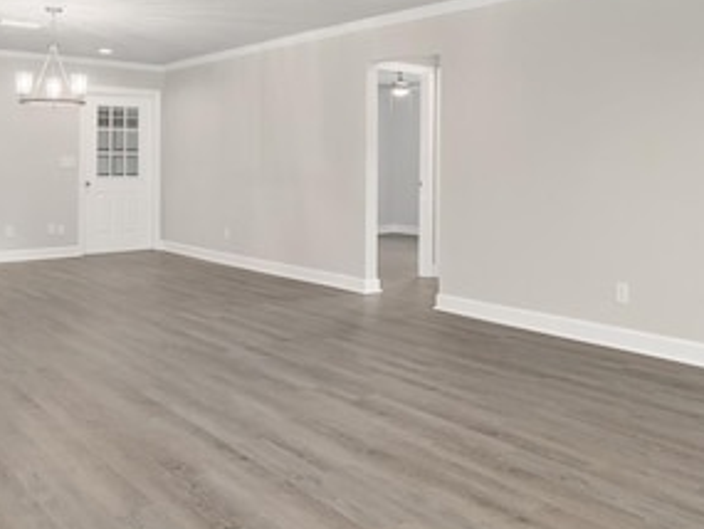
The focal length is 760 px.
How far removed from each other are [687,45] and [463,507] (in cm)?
329

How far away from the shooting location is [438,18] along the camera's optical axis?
6.22 m

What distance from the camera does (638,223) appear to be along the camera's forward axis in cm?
498

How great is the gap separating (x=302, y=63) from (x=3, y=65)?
3.88 m

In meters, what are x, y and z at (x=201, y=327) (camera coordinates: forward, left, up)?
(5.91, 1.13, -0.45)

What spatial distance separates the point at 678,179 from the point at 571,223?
86cm

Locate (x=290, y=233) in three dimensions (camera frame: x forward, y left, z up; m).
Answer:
(8.23, 0.65, 0.36)

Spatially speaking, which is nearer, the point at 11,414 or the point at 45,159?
the point at 11,414

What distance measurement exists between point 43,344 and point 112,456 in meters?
2.22

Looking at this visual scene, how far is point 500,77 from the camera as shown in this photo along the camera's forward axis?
5.78 meters

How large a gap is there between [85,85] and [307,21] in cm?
325

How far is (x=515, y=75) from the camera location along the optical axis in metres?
5.66

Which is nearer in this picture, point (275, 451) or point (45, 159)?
point (275, 451)

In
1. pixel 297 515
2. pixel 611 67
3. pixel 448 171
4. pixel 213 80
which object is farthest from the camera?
pixel 213 80

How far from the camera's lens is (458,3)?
5.96m

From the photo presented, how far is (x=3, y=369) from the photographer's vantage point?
15.7ft

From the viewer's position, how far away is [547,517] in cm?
285

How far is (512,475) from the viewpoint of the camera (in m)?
3.21

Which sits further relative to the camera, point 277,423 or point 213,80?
point 213,80

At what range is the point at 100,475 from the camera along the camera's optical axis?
3.25m

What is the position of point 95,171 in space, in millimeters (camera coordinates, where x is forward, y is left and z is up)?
(9955, 3338, 1242)

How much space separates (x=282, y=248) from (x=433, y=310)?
2394 millimetres

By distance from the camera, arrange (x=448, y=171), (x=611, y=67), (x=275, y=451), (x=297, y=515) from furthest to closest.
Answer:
(x=448, y=171), (x=611, y=67), (x=275, y=451), (x=297, y=515)
